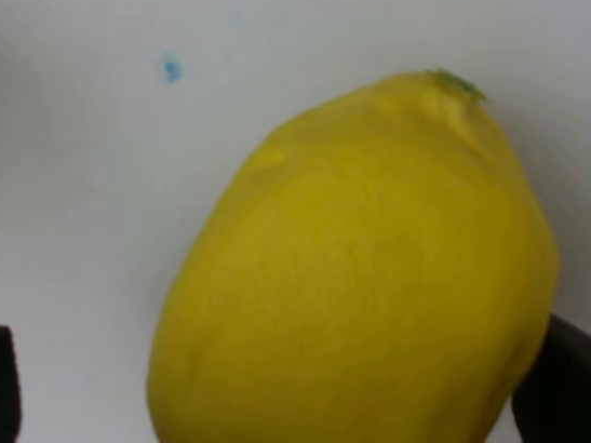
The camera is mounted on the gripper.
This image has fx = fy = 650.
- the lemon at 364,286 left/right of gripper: right
